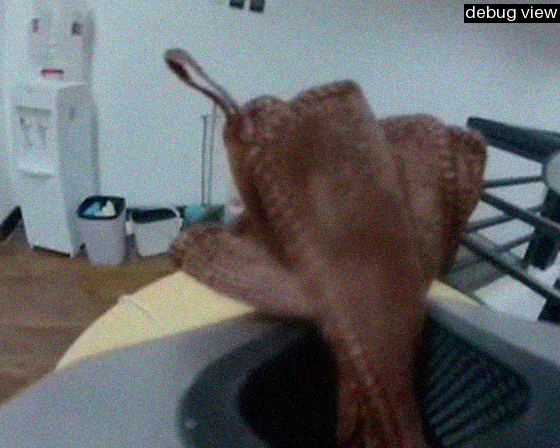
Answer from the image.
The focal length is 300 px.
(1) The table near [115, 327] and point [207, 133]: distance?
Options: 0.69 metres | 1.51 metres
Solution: 1.51 metres
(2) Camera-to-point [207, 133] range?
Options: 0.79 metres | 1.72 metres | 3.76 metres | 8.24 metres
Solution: 1.72 metres
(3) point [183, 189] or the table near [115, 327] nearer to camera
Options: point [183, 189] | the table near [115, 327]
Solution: the table near [115, 327]
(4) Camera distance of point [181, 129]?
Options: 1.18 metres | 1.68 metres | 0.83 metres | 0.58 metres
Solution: 1.68 metres
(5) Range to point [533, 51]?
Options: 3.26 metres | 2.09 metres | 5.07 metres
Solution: 2.09 metres
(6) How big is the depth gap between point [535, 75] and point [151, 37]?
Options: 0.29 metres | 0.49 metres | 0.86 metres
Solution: 0.86 metres
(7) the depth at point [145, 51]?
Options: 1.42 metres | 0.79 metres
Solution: 1.42 metres
